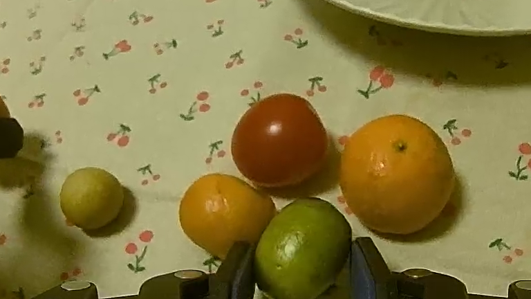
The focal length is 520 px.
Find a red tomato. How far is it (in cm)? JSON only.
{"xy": [280, 139], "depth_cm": 19.0}
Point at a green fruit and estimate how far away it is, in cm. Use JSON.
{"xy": [302, 248], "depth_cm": 13.0}
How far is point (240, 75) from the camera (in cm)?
25.0
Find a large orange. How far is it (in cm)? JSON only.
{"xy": [397, 174], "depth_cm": 17.0}
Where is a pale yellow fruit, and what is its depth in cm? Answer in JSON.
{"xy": [91, 198], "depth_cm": 19.5}
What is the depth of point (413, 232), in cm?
18.5
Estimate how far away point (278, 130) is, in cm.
19.0
